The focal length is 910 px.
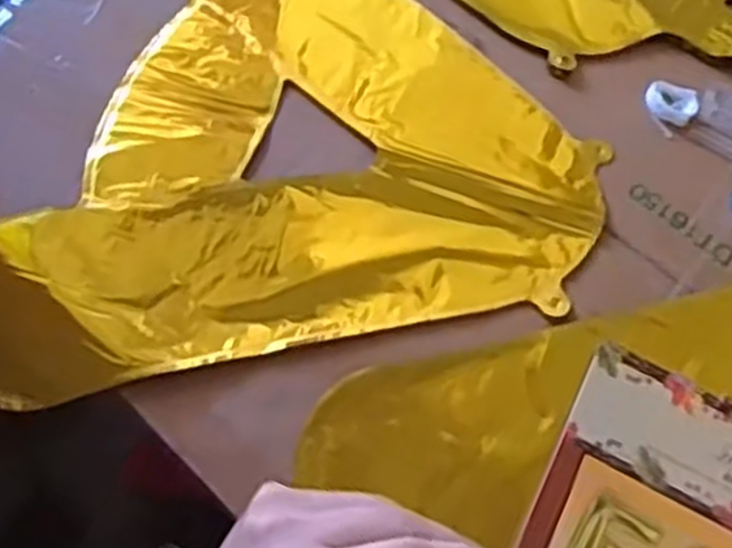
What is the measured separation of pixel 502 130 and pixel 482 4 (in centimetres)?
10.1

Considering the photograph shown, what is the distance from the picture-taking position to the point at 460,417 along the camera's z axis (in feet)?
1.569

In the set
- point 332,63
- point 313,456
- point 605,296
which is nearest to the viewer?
point 313,456

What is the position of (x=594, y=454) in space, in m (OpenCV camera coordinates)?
(0.109, 0.086, 0.471)

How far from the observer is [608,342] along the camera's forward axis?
1.622 ft

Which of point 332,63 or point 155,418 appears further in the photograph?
point 332,63

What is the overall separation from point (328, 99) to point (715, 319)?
0.246 metres

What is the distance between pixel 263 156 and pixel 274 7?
12.2cm

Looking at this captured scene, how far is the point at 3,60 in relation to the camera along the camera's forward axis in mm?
550

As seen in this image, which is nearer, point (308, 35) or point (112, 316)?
point (112, 316)

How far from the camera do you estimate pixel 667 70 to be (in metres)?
0.584

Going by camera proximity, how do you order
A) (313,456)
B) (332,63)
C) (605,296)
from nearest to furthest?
(313,456) < (605,296) < (332,63)

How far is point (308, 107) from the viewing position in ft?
1.799

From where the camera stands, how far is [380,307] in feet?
1.653

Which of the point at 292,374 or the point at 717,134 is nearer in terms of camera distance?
the point at 292,374

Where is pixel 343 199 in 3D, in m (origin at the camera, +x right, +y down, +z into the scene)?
(-0.014, -0.043, 0.523)

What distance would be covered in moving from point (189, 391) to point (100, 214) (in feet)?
0.383

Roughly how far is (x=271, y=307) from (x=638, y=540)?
20.8cm

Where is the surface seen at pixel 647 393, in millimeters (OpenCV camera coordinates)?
(139, 58, 485)

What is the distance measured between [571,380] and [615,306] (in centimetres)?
5.1

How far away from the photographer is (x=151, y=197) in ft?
1.686

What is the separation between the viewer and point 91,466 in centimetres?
119.3

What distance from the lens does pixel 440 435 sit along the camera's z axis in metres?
0.474
